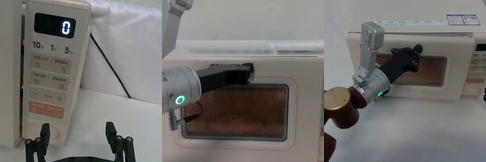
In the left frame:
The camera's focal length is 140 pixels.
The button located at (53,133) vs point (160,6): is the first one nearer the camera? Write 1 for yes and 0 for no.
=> 1
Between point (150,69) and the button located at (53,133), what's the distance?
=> They're about 34.2cm apart.
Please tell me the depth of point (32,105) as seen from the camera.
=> It's about 23.2cm away.
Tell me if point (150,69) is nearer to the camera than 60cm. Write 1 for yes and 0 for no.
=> 1
